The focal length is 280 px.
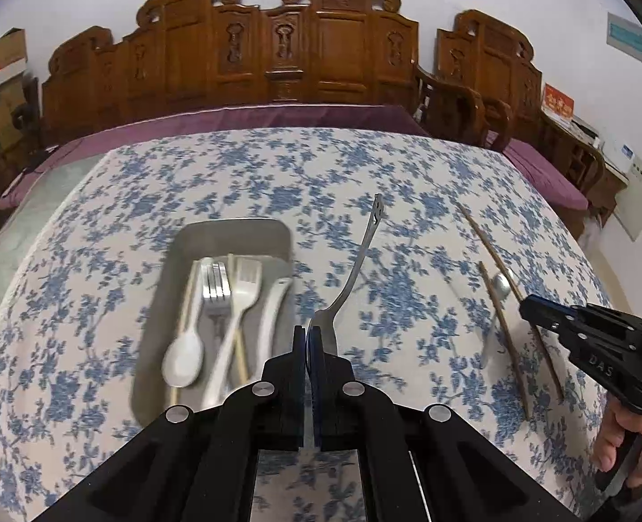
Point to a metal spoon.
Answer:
(355, 270)

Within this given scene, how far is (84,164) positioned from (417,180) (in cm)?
79.3

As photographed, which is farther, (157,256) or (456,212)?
(456,212)

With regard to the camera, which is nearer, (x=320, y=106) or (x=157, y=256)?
(x=157, y=256)

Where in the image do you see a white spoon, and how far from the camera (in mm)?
(182, 355), 207 mm

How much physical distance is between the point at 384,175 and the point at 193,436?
0.46 meters

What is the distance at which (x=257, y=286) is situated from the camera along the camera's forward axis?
26.1 centimetres

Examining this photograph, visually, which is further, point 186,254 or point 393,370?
point 186,254

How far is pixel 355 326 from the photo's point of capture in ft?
0.85

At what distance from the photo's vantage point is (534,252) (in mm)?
348

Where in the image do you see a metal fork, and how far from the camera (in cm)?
(216, 282), 27.3 cm

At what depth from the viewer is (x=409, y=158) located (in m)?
0.51

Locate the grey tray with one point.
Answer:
(235,229)

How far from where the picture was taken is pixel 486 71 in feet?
3.10

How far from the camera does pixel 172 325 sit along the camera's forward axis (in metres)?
0.23

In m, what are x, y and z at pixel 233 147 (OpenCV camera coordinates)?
(-0.171, -0.227, 0.496)

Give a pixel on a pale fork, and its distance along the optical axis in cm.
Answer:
(245,279), 27.0 cm

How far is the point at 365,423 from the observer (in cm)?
6.3

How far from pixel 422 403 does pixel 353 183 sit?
330 millimetres

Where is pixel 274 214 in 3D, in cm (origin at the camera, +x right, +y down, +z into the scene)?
(-6.2, -6.2, 36.1)

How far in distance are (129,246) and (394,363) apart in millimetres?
355

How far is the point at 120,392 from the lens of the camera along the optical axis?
18.7cm
